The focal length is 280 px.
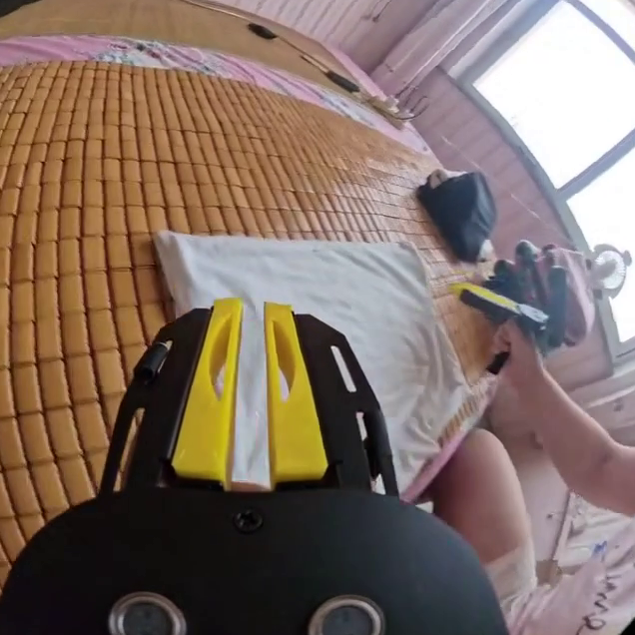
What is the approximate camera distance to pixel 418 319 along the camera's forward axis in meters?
0.506

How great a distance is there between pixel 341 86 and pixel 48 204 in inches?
46.22

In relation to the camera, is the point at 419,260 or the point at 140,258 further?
the point at 419,260

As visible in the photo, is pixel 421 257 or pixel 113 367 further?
pixel 421 257

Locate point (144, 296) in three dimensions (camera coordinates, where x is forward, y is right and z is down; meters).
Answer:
(0.237, -0.166, -0.019)

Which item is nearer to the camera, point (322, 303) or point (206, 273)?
point (206, 273)

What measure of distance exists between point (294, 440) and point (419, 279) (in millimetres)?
541

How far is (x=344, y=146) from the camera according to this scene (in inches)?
25.31

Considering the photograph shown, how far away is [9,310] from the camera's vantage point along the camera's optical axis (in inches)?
5.77

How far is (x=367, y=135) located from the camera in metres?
0.787

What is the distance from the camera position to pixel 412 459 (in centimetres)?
38.5

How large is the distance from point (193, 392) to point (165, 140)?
41.3cm

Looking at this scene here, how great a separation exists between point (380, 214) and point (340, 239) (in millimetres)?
185

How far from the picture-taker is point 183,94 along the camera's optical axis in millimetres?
385

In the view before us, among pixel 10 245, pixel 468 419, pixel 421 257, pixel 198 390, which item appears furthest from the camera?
pixel 421 257

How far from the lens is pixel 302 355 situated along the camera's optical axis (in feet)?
0.306

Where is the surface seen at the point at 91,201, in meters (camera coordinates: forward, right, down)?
(0.224, -0.243, -0.127)

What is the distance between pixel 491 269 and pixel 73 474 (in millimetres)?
1259

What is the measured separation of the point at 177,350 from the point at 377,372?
34.4cm

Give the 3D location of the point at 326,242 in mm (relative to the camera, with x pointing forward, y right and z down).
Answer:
(439, 17, -118)

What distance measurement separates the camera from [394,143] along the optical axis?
3.028 feet

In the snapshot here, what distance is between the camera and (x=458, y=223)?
0.739m

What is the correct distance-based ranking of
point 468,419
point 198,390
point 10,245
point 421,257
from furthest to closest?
point 421,257, point 468,419, point 10,245, point 198,390
